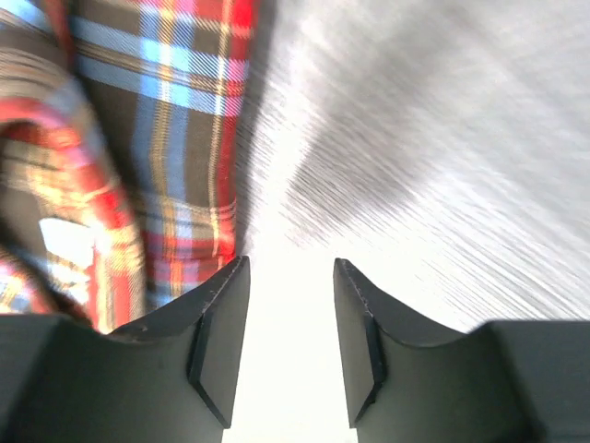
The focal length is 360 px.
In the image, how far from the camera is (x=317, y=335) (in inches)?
8.83

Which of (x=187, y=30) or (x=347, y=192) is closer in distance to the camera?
(x=187, y=30)

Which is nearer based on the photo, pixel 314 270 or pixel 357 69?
pixel 357 69

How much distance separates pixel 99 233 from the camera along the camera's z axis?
17.0 centimetres

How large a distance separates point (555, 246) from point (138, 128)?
200 millimetres

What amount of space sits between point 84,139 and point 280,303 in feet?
0.440

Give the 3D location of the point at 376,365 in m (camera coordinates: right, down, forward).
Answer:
(0.015, 0.028, 0.069)

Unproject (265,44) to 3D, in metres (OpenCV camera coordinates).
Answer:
(-0.014, -0.076, 0.155)

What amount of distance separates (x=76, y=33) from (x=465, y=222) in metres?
0.192

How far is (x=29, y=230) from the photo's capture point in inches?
7.31

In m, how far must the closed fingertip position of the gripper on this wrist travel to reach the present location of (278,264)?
0.057

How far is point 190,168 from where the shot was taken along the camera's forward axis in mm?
169

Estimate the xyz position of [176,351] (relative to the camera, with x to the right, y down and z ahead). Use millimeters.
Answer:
(-20, 22, 60)

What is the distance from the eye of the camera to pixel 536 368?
0.105ft

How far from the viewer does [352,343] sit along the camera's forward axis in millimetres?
97

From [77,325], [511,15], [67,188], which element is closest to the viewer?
[77,325]

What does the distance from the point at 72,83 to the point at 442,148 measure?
0.159 meters

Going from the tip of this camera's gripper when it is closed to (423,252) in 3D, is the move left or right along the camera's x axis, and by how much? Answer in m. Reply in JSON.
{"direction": "right", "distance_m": 0.067}

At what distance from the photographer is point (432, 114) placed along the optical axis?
153 millimetres

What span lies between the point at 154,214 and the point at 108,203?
0.073 ft

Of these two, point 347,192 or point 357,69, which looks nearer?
point 357,69

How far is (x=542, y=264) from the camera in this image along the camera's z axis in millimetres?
172

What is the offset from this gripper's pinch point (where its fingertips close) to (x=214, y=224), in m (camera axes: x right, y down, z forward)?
(-0.039, -0.016, 0.033)

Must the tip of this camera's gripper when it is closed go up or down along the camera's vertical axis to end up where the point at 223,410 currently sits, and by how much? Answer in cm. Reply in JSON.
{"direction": "down", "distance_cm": 3.4}

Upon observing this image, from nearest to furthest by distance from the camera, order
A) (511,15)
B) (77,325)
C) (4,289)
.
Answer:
1. (77,325)
2. (511,15)
3. (4,289)

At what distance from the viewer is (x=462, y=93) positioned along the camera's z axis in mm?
147

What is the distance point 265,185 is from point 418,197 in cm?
7.6
